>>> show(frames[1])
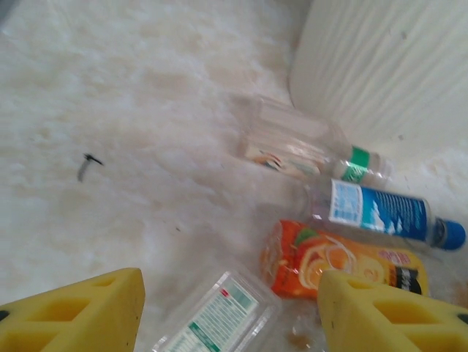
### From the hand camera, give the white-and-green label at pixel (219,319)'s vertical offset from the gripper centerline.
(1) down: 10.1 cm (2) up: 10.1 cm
(1) down: 10.1 cm

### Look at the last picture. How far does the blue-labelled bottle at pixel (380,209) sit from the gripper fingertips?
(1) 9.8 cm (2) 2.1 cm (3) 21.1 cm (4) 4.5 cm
(3) 21.1 cm

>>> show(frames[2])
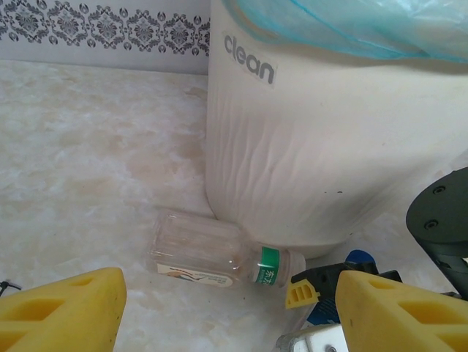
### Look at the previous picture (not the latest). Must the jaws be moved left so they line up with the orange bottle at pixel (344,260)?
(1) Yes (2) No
(2) No

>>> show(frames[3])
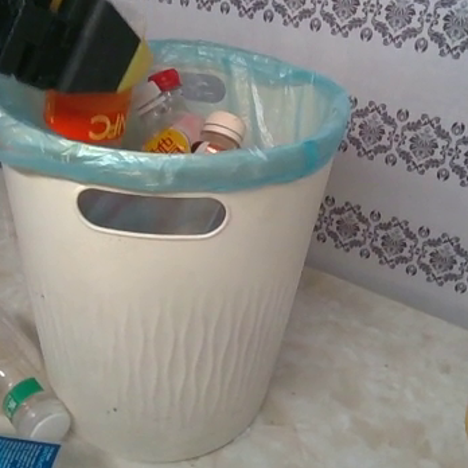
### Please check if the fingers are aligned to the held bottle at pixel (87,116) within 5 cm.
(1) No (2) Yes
(1) No

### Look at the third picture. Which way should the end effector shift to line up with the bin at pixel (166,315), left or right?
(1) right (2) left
(2) left

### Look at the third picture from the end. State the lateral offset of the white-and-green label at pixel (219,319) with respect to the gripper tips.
left: 0.8 cm

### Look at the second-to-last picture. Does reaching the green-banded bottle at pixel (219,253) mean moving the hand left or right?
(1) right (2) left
(2) left

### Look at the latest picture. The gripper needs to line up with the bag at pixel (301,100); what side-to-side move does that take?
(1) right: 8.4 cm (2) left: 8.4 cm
(1) right: 8.4 cm

